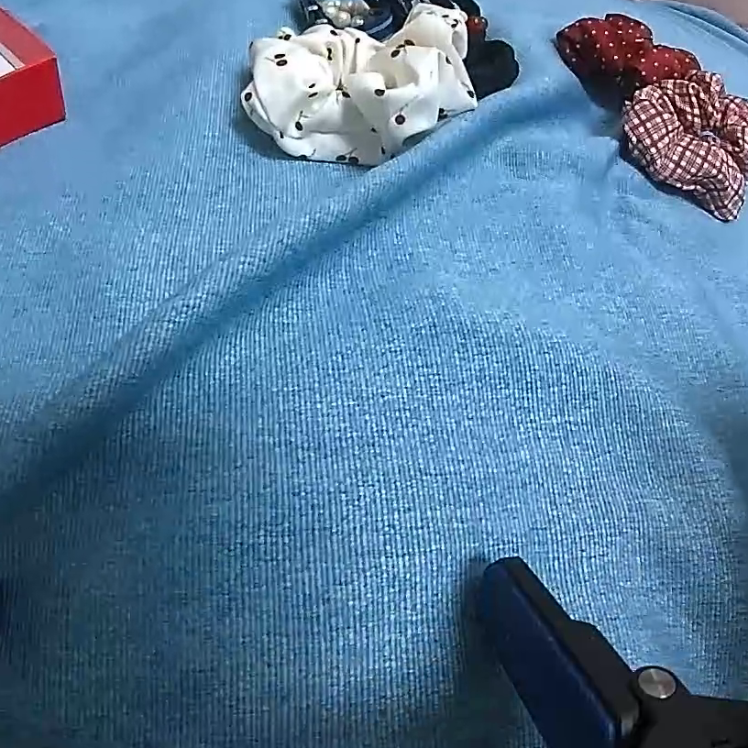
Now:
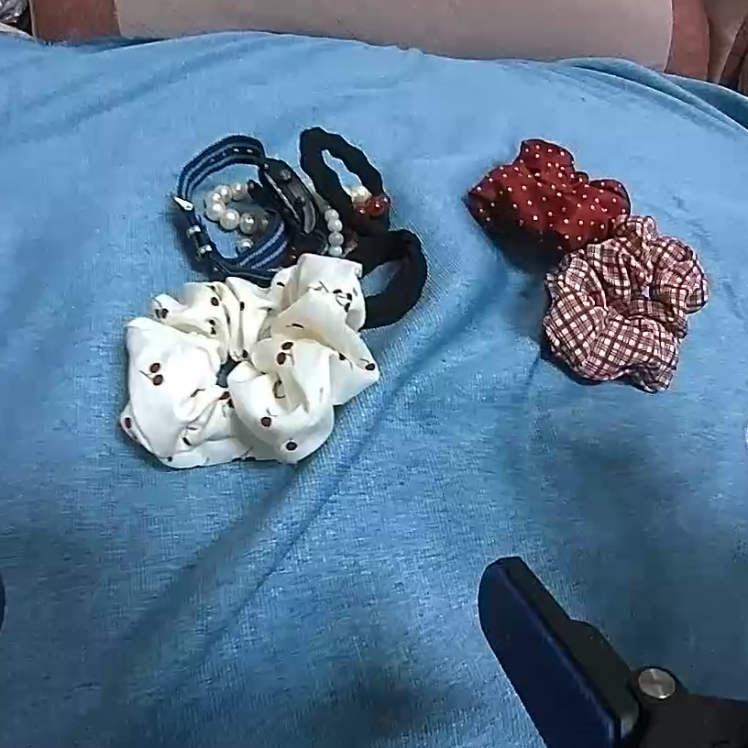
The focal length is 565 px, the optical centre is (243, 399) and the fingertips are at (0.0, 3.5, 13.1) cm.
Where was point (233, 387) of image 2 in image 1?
[347, 81]
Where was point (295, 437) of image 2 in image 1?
[404, 109]
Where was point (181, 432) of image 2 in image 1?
[296, 111]
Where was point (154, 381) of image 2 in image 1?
[278, 64]
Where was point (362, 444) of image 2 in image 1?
[460, 154]
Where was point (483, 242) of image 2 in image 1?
[568, 72]
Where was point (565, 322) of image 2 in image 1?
[641, 121]
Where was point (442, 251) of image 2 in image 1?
[532, 60]
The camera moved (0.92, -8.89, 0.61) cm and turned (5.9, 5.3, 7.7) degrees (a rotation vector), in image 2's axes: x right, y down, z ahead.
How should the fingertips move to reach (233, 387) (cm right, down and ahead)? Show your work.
In image 1: (347, 81)
Lens distortion: too large to triangulate
Depth ~ 16.9 cm
Right of the camera = (x - centre x) * depth / focal length = (233 - 243) * 16.9 / 565 = -0.3 cm
Down from the camera = (y - centre y) * depth / focal length = (387 - 399) * 16.9 / 565 = -0.4 cm
Offset = (right, down, depth) - fingertips = (-0.3, -0.4, 16.9) - (0.0, 3.5, 13.1) = (-0.3, -3.9, 3.8) cm
Would closing now pinch that exact spot? no
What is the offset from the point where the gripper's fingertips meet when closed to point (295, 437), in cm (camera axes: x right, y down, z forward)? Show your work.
In image 1: (404, 109)
Lens distortion: too large to triangulate
Depth ~ 15.9 cm
Right of the camera = (x - centre x) * depth / focal length = (295 - 243) * 15.9 / 565 = 1.5 cm
Down from the camera = (y - centre y) * depth / focal length = (437 - 399) * 15.9 / 565 = 1.1 cm
Offset = (right, down, depth) - fingertips = (1.5, 1.1, 15.9) - (0.0, 3.5, 13.1) = (1.5, -2.4, 2.8) cm
Would closing now pinch that exact spot? no
